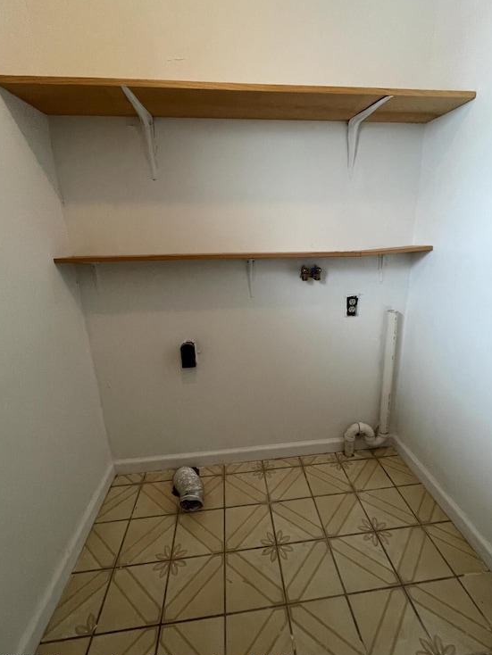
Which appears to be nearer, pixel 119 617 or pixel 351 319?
pixel 119 617

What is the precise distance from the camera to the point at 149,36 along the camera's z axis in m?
1.16

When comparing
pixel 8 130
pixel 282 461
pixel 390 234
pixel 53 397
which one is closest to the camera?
pixel 8 130

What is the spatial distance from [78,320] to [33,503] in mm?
700

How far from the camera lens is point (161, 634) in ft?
3.50

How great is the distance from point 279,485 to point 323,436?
0.38 meters

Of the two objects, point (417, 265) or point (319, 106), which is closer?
point (319, 106)

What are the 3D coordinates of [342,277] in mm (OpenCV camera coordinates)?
(485, -253, 1521)

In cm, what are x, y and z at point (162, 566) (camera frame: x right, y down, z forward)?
(-32, 94, 127)

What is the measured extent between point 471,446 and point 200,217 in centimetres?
148

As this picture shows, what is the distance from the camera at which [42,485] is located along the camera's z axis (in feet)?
3.70

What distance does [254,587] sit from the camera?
3.83 ft

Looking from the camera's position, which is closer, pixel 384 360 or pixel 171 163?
pixel 171 163

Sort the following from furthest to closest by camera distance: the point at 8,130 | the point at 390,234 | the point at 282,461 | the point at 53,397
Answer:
the point at 282,461 → the point at 390,234 → the point at 53,397 → the point at 8,130

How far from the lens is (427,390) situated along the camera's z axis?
1.48 metres

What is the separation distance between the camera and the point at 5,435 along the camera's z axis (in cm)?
96

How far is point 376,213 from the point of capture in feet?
4.72

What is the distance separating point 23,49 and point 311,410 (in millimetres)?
1911

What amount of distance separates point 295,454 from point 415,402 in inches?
28.3

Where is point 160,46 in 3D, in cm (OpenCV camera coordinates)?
(-32, -107, 118)

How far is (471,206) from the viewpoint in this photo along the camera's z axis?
3.68ft

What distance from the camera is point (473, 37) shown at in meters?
1.05

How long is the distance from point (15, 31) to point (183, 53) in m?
0.54
